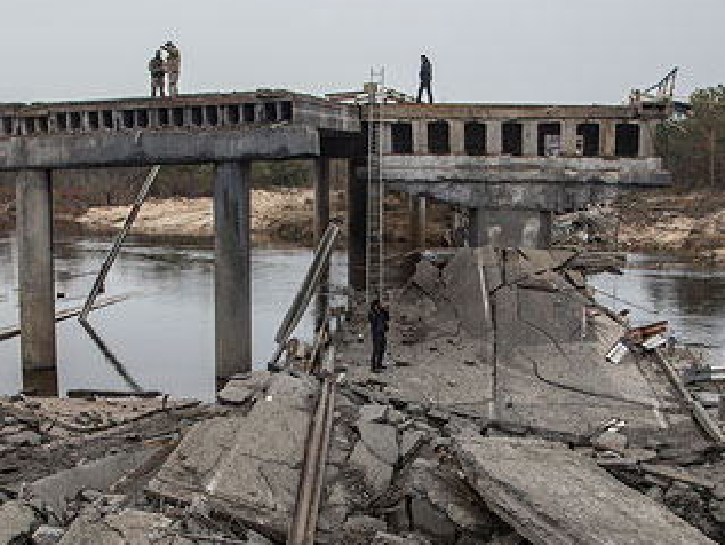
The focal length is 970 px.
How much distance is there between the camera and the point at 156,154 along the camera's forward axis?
65.8ft

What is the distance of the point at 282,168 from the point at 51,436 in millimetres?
65543

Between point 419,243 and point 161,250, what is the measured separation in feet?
75.8

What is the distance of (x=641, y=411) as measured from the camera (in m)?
13.7

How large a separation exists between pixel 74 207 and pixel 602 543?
71.4m

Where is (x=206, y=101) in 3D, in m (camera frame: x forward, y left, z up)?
(19.63, 3.13, 3.40)

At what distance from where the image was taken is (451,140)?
2041cm

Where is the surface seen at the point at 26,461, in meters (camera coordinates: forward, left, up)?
(11.91, 4.25, -2.38)

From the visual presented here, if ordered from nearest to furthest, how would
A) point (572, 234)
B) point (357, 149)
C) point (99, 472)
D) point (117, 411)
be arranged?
1. point (99, 472)
2. point (117, 411)
3. point (357, 149)
4. point (572, 234)

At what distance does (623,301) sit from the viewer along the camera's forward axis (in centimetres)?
3794

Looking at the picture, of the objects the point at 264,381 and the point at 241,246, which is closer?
the point at 264,381

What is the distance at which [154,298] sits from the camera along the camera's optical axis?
35541mm

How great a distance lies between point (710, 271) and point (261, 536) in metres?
42.4

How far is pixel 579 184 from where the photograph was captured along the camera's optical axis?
20193mm

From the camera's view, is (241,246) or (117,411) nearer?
(117,411)

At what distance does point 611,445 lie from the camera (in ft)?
39.5

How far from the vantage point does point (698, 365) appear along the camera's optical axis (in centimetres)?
1989

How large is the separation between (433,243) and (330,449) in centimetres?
2493

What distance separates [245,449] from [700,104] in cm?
7123

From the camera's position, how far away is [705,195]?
69415 mm

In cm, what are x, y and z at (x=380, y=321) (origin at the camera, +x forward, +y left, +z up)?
(1524, -28, -78)

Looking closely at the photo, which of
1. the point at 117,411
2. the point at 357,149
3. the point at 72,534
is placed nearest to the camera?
the point at 72,534

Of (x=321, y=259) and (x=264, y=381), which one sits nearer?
(x=264, y=381)
